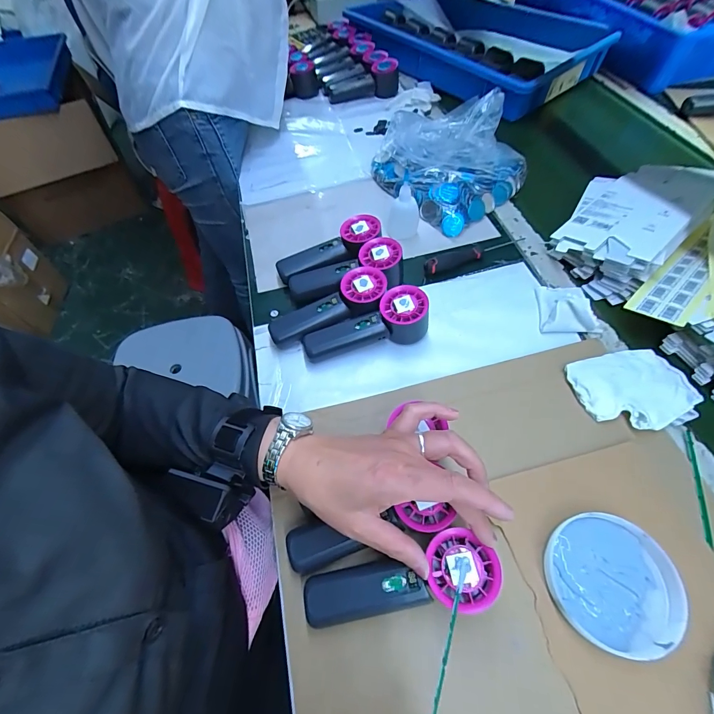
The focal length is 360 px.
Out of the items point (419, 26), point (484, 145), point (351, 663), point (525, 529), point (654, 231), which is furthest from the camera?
point (419, 26)

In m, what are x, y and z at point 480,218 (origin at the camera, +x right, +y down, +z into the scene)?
(0.197, -0.222, 0.578)

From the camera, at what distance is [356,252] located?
49.1 centimetres

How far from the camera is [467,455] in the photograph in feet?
0.930

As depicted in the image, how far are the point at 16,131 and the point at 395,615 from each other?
77.99 inches

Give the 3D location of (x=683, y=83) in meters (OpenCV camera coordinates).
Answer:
(0.729, -0.612, 0.805)

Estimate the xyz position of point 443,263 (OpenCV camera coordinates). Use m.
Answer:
(0.123, -0.134, 0.516)

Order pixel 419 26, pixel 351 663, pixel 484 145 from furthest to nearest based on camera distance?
1. pixel 419 26
2. pixel 484 145
3. pixel 351 663

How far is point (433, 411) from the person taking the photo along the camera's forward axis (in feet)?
1.031

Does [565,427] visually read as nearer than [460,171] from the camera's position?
Yes

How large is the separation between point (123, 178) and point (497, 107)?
175.1 cm

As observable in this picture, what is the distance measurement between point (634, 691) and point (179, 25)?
902 millimetres

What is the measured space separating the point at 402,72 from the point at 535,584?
3.522ft

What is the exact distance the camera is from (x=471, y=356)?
0.441m

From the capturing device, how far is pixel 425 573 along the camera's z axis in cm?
27.6

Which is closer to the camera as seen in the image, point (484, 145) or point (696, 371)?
point (696, 371)

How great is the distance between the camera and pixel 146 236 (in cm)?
169.4

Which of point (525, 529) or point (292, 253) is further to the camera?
point (292, 253)

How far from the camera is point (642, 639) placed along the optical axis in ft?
0.939

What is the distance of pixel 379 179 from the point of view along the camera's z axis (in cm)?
63.0

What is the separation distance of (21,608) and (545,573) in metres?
0.356

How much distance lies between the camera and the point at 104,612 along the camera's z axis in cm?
18.0

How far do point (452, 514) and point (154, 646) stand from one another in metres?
0.218
